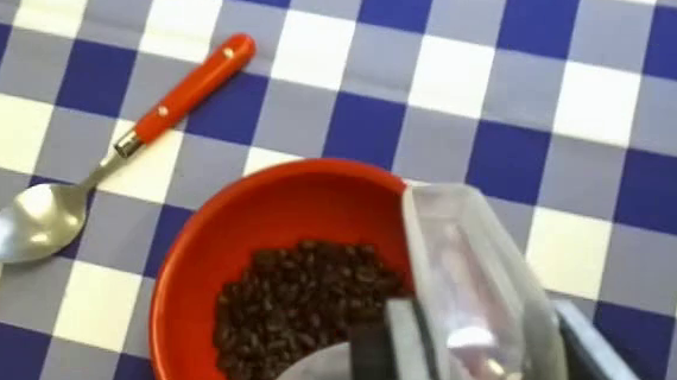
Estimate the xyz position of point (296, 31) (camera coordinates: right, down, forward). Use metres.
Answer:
(-0.026, -0.095, 0.536)

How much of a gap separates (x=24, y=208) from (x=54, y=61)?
0.102 metres

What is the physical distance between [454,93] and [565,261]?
0.117m

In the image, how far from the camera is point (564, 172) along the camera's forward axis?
496 millimetres

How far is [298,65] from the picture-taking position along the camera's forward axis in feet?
1.737

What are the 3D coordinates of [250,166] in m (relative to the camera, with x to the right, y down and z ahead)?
(-0.052, -0.013, 0.513)

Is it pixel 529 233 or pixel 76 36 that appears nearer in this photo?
pixel 529 233

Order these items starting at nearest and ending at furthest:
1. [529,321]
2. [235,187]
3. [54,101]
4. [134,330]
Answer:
[529,321] < [235,187] < [134,330] < [54,101]

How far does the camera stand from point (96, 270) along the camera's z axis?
503 mm

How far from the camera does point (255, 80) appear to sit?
20.83 inches

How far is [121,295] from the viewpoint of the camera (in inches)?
19.59

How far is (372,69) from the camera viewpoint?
1.721ft

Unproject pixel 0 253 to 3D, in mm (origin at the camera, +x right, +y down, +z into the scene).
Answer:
(-192, 36, 489)

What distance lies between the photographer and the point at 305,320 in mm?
469

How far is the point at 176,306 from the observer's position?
0.444m

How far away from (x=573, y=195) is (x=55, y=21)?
0.332 meters

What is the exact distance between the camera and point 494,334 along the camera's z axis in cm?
15.8

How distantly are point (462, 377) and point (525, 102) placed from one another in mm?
378

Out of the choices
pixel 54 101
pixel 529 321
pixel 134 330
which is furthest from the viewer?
pixel 54 101

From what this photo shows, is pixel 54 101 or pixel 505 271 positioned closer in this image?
pixel 505 271

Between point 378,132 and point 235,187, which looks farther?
point 378,132

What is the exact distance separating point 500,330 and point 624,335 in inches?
13.19

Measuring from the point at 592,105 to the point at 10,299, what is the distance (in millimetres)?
355
